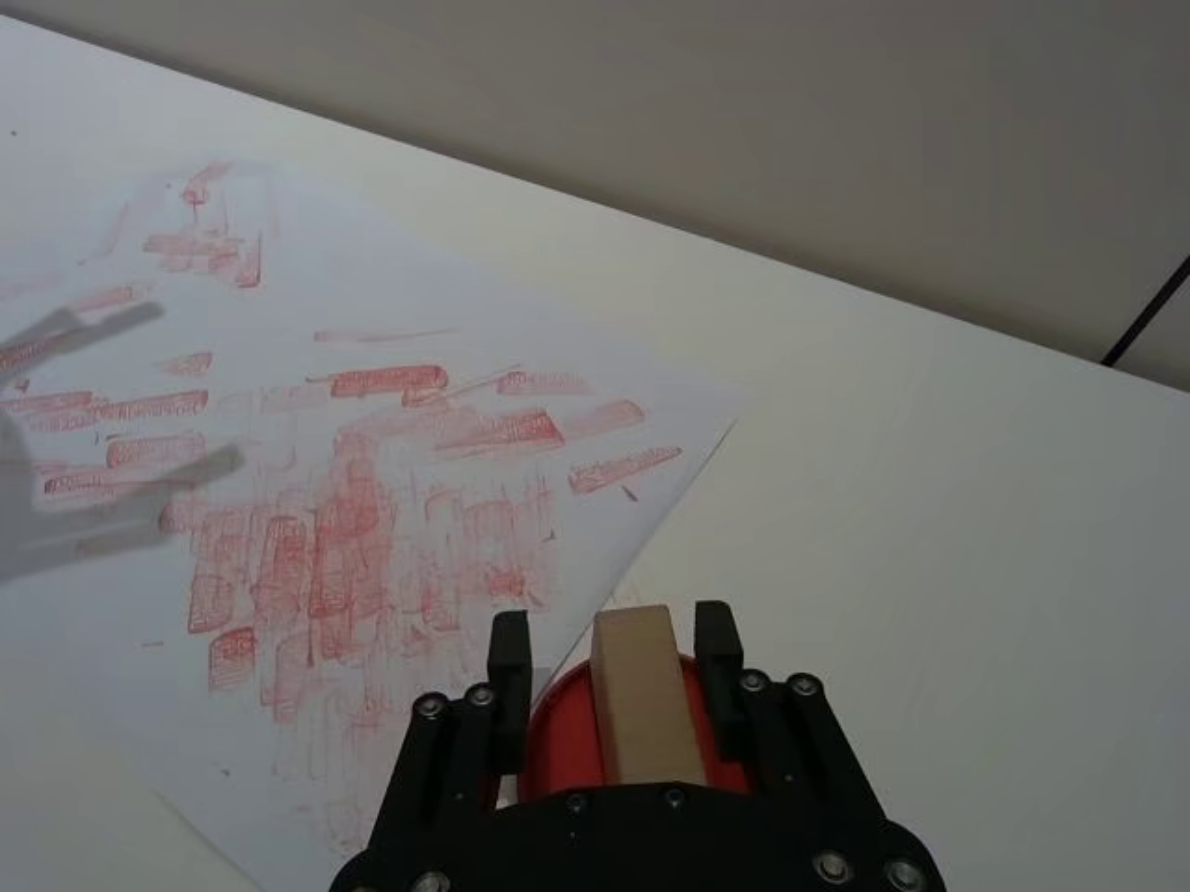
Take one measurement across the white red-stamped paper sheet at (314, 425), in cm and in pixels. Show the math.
Physical size ≈ 20.7 cm
Edge pixels: (73, 689), (465, 262)
Apparent size = sqrt((465 - 73)^2 + (689 - 262)^2) = 580 px
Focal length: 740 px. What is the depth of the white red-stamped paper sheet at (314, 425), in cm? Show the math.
Distance = focal length * physical size / apparent size = 740 * 20.7 / 580 = 26.4 cm
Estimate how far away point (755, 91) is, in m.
0.29
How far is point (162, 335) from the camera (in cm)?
28.4
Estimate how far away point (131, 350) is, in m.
0.28
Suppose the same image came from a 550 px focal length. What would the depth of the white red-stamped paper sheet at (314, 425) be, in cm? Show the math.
Distance = focal length * physical size / apparent size = 550 * 20.7 / 580 = 19.6 cm
